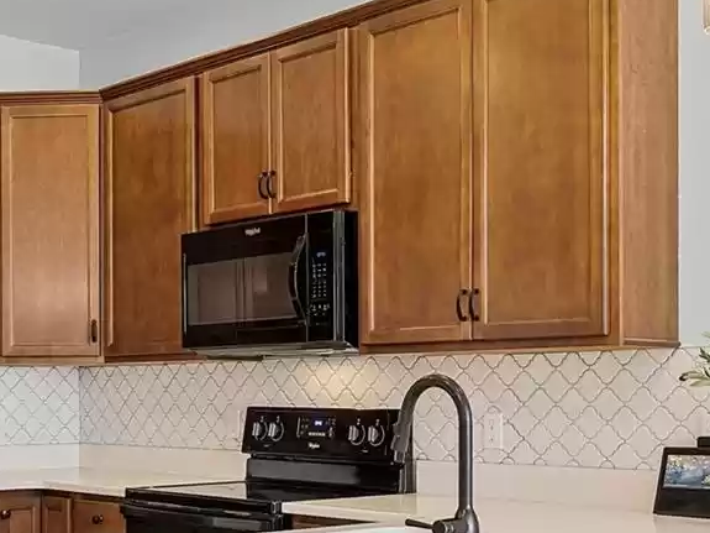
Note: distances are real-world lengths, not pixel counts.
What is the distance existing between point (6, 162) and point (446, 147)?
187 centimetres

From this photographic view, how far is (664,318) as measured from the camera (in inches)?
139

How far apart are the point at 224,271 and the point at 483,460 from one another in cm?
107

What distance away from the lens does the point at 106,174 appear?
16.0 feet

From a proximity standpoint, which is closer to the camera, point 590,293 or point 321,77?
point 590,293

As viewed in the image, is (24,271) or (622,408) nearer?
(622,408)

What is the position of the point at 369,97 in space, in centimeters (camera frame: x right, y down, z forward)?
(4, -51, 397)

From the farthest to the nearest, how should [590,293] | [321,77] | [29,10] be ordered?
[29,10] > [321,77] > [590,293]

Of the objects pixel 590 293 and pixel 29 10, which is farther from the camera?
pixel 29 10

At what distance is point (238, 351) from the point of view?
14.2ft

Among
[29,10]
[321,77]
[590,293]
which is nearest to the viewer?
[590,293]

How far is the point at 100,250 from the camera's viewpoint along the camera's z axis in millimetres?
4865

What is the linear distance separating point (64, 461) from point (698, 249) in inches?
114

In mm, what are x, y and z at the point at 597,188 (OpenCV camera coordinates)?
(604, -190, 3406)

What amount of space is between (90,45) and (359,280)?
2.08 meters

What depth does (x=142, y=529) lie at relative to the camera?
403 cm

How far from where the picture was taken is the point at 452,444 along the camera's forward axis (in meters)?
4.07

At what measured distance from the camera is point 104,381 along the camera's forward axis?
531cm

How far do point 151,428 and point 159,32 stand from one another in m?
1.58

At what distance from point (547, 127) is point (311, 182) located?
0.88 meters

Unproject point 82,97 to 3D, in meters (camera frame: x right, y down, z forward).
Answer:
(-1.05, -0.65, 4.88)

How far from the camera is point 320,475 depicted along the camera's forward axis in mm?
4253

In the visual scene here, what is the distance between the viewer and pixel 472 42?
371 centimetres
